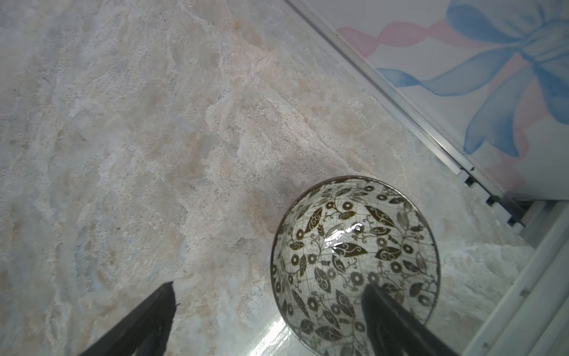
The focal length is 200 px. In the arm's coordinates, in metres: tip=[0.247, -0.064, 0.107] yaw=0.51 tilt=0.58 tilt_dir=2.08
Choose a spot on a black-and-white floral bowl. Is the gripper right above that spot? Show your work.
Black-and-white floral bowl: at (354, 262)
Spot straight below the gripper: (266, 245)
Offset right in the image: about 0.080 m
Offset up in the image: about -0.011 m
Image right, in the arm's axes = (cos(yaw), sin(yaw)) = (cos(0.51), sin(0.51)) = (0.873, 0.488)
Image up, in the arm's axes = (-sin(yaw), cos(yaw)) = (-0.488, 0.873)
Move = offset right * image right + offset up * image up = 0.080 * (0.873, 0.488) + (-0.011) * (-0.488, 0.873) = (0.075, 0.029) m
Goal = tip + move = (0.247, -0.064) + (0.075, 0.029) = (0.322, -0.035) m
Length of the move = sqrt(0.075^2 + 0.029^2) = 0.080 m
Lined up (within 0.02 m)? 0.080 >= 0.02, so no
